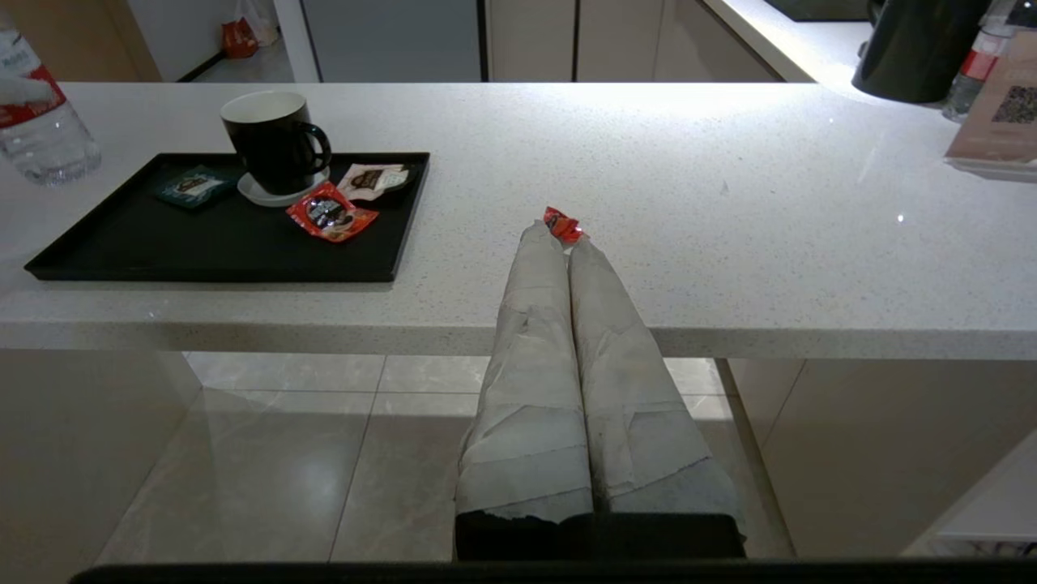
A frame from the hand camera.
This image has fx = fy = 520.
Which direction of camera yaw, left or right, would take the tray located at column 149, row 240 farther from the middle of the image?
Answer: right
Suppose a half-photo thumbnail must include the small red sachet located at column 333, row 220. Which half, left or right, should it show?
Answer: left
